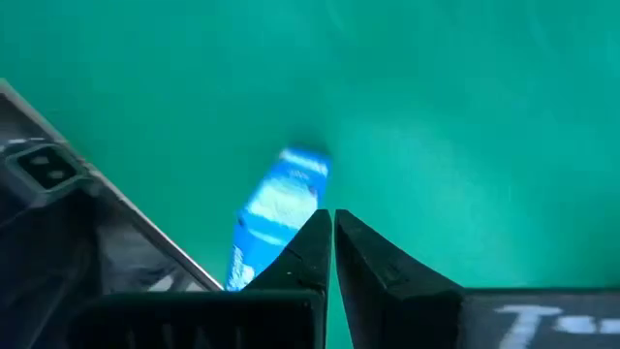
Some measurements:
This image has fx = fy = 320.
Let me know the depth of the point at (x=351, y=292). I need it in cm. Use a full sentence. The range from the camera to the point at (x=351, y=292) is 8.1cm.
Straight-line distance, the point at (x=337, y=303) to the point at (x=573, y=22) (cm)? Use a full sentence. distance from the point at (x=337, y=303) to the point at (x=573, y=22) is roughly 30.9cm
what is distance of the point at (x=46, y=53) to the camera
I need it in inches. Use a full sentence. Seen from the camera, the point at (x=46, y=53) lies at a depth of 11.0in.
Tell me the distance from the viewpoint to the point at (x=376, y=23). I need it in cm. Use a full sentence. Seen from the camera, the point at (x=376, y=23) lies at a depth of 22.8cm.
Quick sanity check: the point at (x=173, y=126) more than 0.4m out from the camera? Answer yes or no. no
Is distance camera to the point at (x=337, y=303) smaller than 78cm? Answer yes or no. yes
